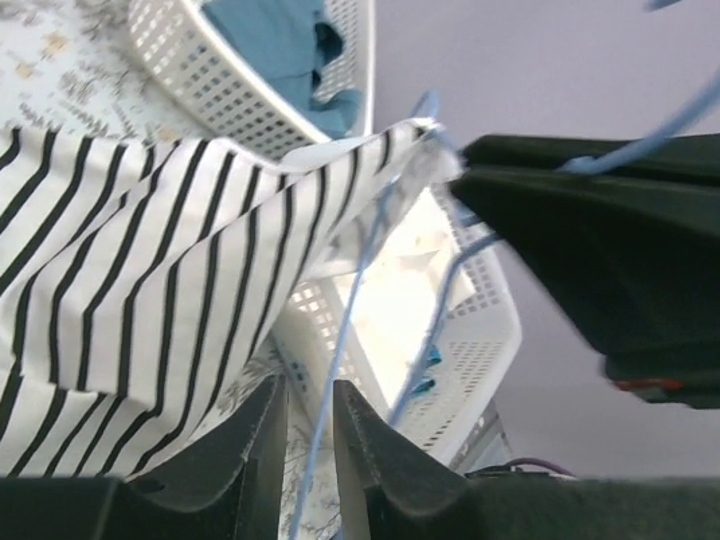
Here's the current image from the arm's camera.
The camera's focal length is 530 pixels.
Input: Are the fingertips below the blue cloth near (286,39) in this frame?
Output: yes
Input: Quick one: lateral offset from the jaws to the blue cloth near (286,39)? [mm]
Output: 26mm to the left
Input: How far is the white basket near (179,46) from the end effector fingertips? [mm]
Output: 333mm
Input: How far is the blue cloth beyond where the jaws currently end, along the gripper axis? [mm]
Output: 430mm
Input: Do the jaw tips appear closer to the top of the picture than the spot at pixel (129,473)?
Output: yes
